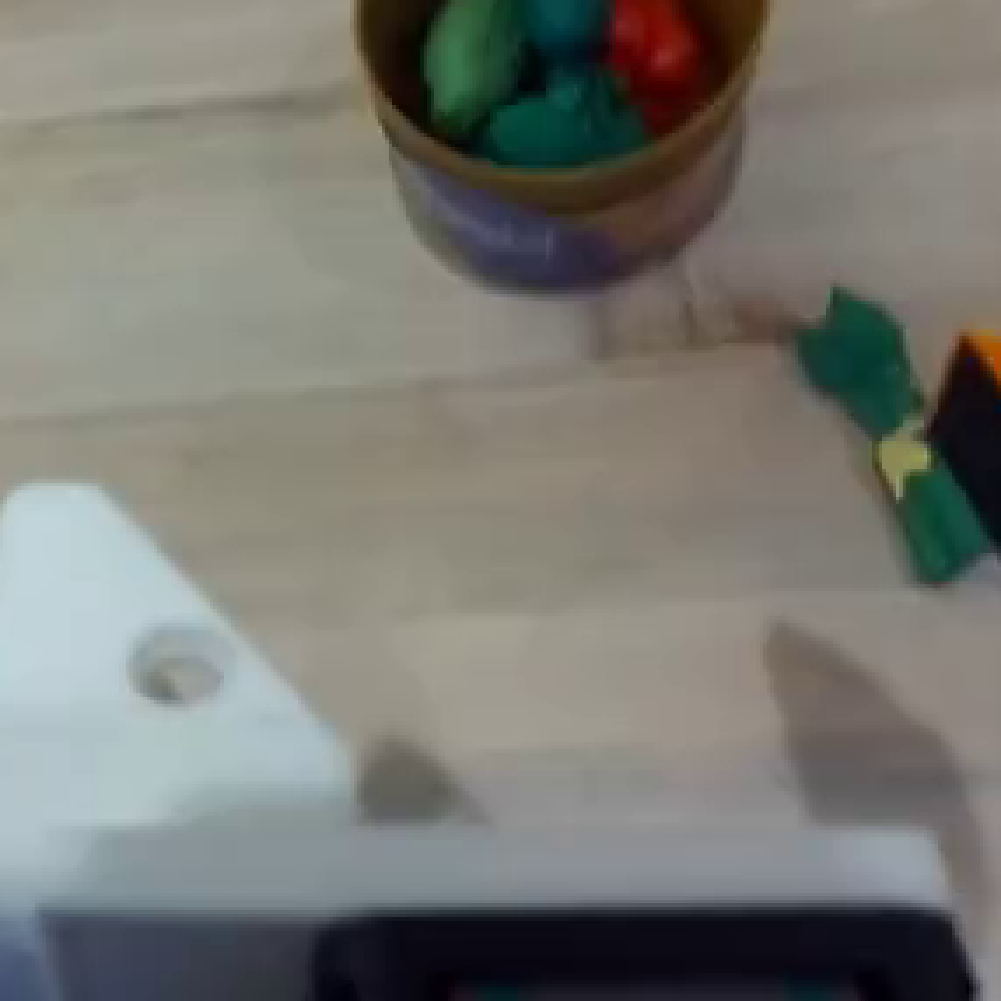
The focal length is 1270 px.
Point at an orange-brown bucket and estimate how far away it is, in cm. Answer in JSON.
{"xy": [561, 40], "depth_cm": 47.6}
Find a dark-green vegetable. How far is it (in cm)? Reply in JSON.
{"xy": [890, 425], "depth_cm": 46.3}
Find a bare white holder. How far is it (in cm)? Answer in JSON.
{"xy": [103, 705], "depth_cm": 13.6}
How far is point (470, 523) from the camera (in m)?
0.48
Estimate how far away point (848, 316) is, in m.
0.47
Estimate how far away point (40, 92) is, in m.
0.62
